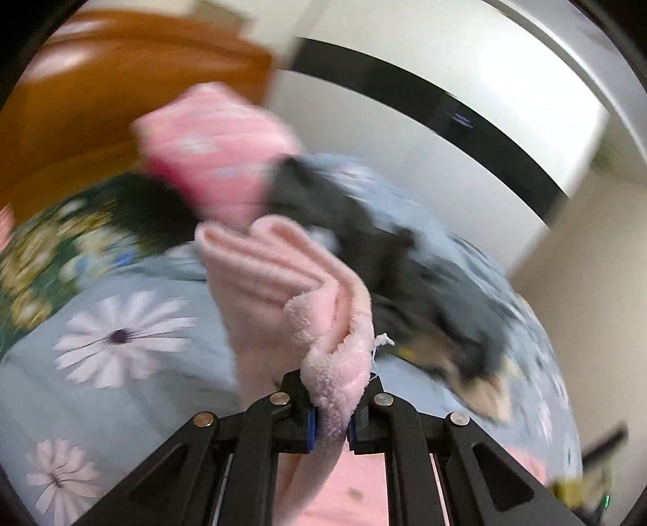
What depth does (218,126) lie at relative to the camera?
0.390 meters

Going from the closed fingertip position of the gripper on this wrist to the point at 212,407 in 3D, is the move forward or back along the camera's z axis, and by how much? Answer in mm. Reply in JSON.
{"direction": "forward", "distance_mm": 150}

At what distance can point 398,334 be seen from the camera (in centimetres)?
43.6

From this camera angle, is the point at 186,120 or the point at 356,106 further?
the point at 356,106

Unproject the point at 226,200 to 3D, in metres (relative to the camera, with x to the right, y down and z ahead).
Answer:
(-0.180, -0.145, 0.412)

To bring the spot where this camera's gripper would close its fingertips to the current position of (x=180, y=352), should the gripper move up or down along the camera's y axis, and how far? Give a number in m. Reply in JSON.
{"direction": "down", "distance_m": 0.073}

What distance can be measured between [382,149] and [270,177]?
1.161 m

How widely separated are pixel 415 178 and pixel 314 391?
1525mm

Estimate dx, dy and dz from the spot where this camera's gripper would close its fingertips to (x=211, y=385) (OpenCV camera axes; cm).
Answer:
(-15.9, 11.3, 17.0)

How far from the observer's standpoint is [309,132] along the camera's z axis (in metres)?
1.379

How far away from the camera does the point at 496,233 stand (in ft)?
4.297

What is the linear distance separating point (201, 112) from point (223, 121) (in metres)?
0.060

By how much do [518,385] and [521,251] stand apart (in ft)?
3.918

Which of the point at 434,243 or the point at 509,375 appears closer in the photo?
the point at 509,375

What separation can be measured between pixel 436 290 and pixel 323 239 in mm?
249

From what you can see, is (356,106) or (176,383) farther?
(356,106)

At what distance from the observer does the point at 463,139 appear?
112.0 cm

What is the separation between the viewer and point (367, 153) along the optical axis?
1.352 meters

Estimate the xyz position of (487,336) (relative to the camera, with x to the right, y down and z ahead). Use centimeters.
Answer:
(31.6, 10.9, 40.2)

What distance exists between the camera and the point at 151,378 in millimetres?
266

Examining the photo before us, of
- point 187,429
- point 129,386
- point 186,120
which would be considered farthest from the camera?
point 186,120

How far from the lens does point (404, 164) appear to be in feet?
4.332

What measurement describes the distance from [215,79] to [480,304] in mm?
1214

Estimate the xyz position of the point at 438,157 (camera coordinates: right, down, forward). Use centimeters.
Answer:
(66.9, -72.8, 123.2)

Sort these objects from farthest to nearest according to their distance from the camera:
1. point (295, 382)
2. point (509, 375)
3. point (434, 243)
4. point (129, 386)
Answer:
point (434, 243) > point (509, 375) > point (129, 386) > point (295, 382)

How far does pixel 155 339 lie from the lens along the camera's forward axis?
0.308 m

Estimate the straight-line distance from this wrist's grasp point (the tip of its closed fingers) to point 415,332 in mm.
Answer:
360
